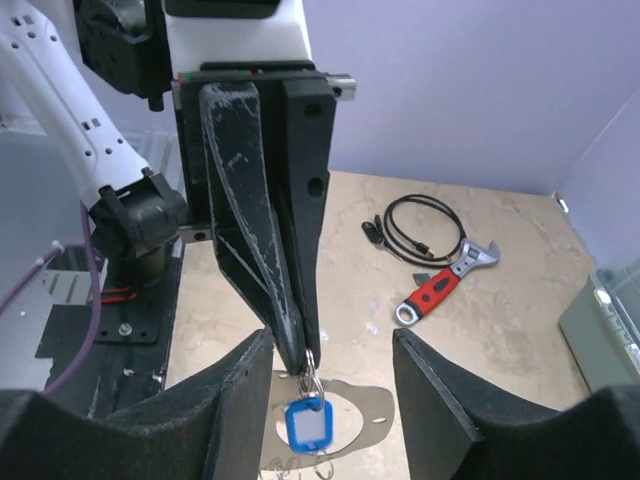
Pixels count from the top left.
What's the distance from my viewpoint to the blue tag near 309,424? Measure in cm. 19.5 centimeters.
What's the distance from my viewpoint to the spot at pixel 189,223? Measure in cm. 23.3 centimeters.
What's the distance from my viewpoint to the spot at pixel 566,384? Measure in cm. 57.5 centimeters.
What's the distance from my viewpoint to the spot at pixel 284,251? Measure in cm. 19.6 centimeters.
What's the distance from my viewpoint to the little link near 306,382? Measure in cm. 19.6 centimeters.
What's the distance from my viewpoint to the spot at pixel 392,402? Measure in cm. 50.7 centimeters.
